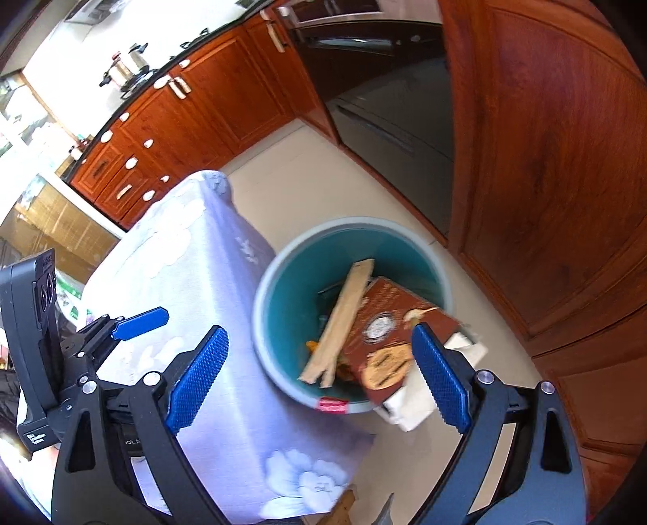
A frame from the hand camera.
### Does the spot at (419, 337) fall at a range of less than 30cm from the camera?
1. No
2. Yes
2. Yes

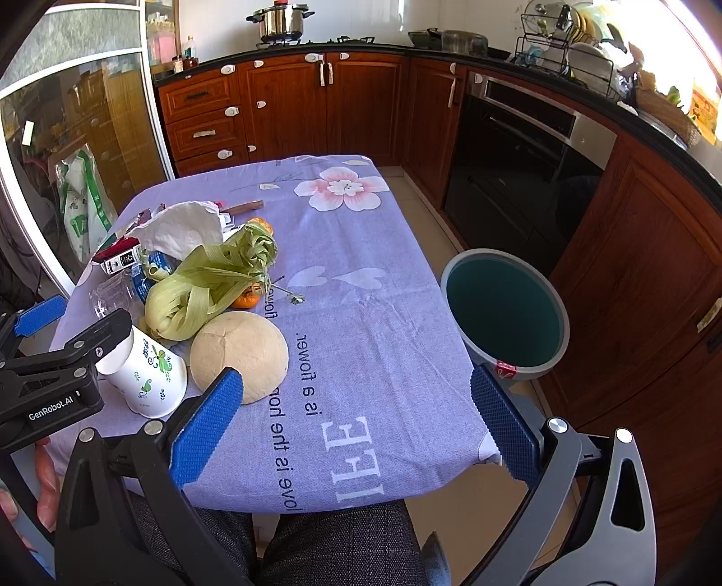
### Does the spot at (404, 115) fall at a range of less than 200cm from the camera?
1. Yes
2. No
1. Yes

